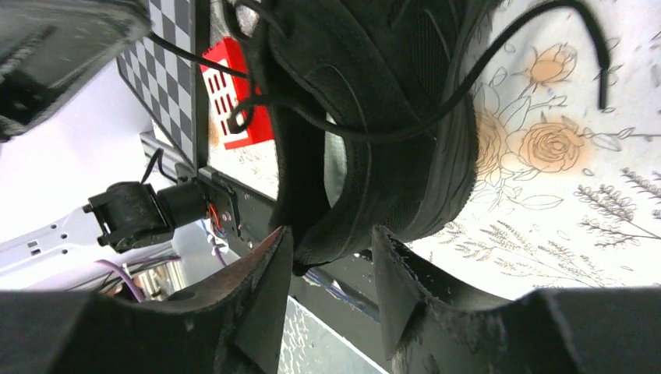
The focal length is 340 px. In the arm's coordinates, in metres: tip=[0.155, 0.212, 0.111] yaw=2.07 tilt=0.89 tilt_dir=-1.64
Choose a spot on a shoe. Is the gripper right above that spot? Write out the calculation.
Shoe: at (354, 60)
Going straight down, the gripper lands at: (359, 217)
Offset right in the image ≈ -0.008 m
Offset up in the image ≈ 0.071 m
Image right, in the arm's axes = (cos(yaw), sin(yaw)) = (cos(2.07), sin(2.07)) = (-0.479, 0.878)
Image up, in the arm's axes = (-sin(yaw), cos(yaw)) = (-0.878, -0.479)
Move = offset right × image right + offset up × image up = -0.008 × (-0.479, 0.878) + 0.071 × (-0.878, -0.479) = (-0.059, -0.041) m
Target = tip + move = (0.155, 0.212) + (-0.059, -0.041) = (0.096, 0.171) m
Length of the move = √((-0.059)² + (-0.041)²) = 0.072 m
Lined up (within 0.02 m)? 0.072 ≥ 0.02, so no
